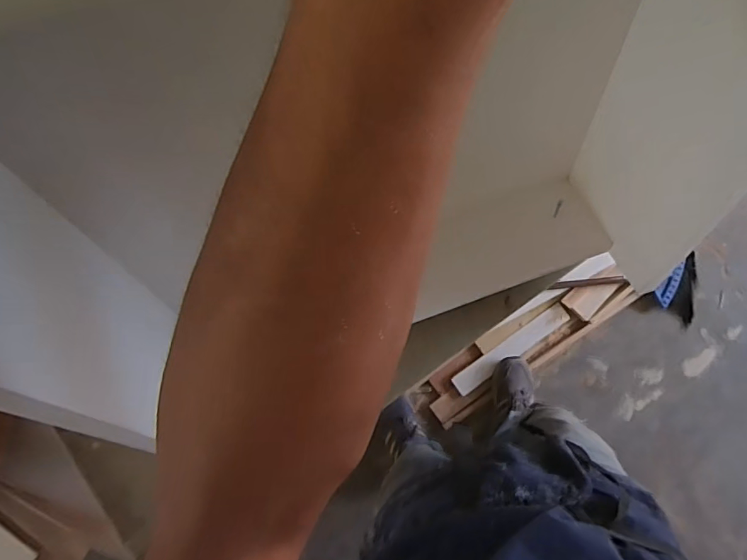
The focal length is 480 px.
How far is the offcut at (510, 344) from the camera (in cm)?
132.2
